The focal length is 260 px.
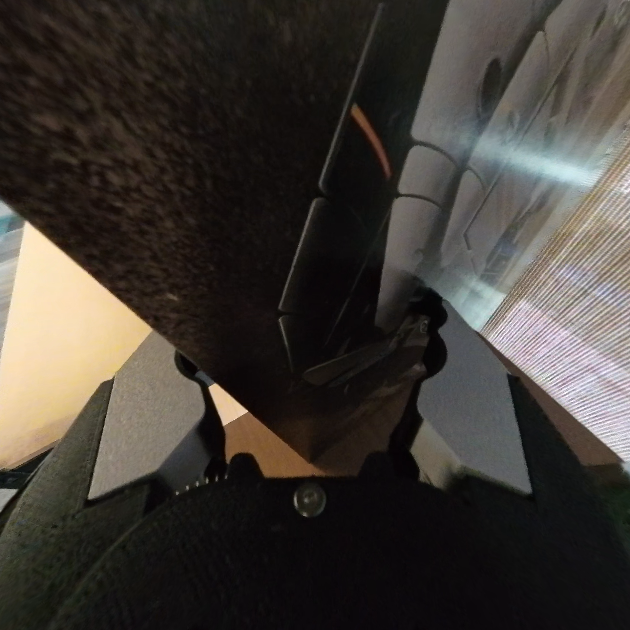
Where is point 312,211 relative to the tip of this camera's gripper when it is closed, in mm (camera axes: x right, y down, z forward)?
(1, -10, -93)

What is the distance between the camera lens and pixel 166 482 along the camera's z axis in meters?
0.059

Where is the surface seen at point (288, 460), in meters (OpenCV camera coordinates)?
(-0.029, 0.157, 0.286)

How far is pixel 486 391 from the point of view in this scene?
76 millimetres

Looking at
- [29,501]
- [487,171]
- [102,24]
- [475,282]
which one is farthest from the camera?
[475,282]

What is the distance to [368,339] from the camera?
0.382 feet

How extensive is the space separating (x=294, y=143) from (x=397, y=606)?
0.251 feet

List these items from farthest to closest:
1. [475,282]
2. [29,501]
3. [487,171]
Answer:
1. [475,282]
2. [487,171]
3. [29,501]

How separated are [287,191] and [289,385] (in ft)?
0.249

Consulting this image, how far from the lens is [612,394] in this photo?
0.245m

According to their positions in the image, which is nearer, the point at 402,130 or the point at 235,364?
the point at 402,130

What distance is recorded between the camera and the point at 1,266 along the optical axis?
1714 mm

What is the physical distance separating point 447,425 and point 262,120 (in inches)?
3.06

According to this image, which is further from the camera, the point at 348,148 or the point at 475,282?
the point at 475,282

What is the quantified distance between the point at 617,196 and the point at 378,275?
0.220m

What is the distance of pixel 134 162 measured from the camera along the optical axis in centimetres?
4.1

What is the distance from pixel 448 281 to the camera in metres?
0.123

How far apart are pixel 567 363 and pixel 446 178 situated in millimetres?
305

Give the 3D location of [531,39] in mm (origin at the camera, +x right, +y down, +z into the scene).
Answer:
(53, -67, 64)

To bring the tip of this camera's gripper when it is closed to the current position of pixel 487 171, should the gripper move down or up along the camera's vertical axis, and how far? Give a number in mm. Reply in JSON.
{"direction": "up", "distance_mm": 33}

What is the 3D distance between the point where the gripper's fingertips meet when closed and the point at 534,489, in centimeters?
12.0

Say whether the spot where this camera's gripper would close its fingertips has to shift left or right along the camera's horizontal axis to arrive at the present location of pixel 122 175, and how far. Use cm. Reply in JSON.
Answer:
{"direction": "left", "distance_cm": 2.8}

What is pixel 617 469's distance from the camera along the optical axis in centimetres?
24.2

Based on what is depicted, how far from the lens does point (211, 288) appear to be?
2.39 inches

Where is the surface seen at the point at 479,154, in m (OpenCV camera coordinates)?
(0.049, -0.047, 0.078)

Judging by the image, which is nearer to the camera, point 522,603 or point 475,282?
point 522,603

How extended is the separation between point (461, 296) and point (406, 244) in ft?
0.264
